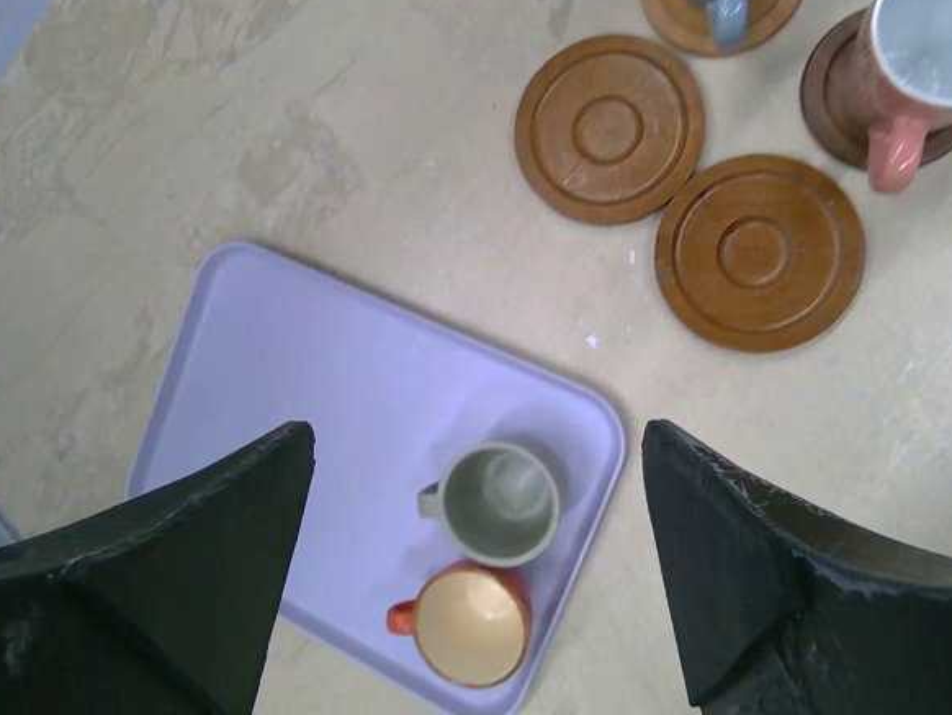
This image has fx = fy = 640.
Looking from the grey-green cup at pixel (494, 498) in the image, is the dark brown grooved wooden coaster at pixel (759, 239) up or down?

Up

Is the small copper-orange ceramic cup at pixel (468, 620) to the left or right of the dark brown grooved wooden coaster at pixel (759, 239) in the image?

Left

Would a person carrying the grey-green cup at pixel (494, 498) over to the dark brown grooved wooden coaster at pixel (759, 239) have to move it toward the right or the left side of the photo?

Right

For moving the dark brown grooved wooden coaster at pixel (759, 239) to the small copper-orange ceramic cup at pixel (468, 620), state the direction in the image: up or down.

Down

